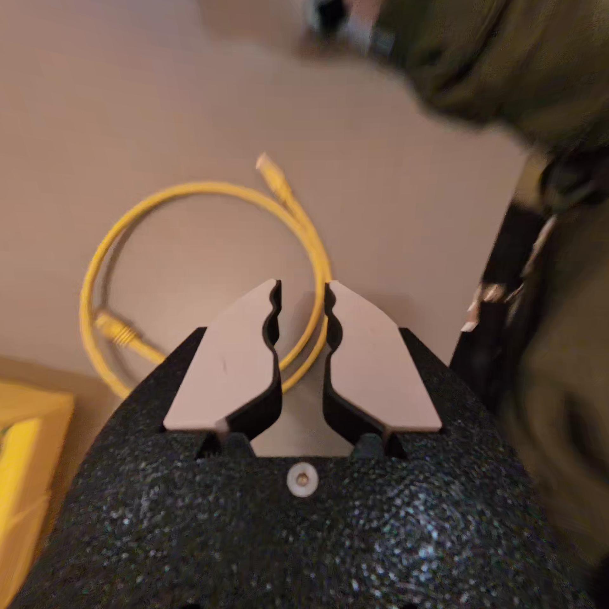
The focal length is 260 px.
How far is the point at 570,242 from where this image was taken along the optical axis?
227 mm

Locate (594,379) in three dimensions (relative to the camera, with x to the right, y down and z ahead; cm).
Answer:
(19.7, 5.1, 17.3)

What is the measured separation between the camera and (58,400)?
0.182 metres

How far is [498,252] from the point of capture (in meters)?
0.257

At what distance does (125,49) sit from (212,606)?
0.347m

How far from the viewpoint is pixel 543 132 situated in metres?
0.210

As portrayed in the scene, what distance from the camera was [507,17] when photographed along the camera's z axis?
6.45 inches

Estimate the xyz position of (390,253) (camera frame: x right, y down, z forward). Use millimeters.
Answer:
(75, -44, 224)

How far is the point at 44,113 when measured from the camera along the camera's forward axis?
0.213 m

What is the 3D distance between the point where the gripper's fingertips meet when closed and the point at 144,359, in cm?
15.5

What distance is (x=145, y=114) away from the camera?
0.713ft

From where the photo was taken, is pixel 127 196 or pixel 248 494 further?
pixel 127 196

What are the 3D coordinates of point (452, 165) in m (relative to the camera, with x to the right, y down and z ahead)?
(0.133, -0.125, 0.230)

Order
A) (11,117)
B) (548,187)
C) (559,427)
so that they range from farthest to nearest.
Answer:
(548,187) → (11,117) → (559,427)

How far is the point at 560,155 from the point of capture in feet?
0.746

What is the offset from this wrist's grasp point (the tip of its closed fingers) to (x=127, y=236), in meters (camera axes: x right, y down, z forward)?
(-0.147, -0.046, 0.069)

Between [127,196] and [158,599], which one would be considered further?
[127,196]

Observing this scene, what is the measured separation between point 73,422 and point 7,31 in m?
0.328

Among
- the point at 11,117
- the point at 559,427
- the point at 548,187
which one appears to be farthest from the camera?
the point at 548,187

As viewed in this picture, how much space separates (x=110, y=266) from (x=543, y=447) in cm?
36.3

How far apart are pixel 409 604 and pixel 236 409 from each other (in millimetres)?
46

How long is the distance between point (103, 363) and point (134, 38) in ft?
0.898

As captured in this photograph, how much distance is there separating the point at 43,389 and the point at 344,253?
263 mm

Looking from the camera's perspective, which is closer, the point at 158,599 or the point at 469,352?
the point at 158,599

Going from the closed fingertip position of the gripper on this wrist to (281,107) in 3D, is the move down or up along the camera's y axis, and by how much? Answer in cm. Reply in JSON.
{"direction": "up", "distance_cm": 16.2}

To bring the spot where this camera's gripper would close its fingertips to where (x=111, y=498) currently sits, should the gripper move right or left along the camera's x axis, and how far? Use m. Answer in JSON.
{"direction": "left", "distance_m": 0.037}

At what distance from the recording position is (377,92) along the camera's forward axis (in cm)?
22.8
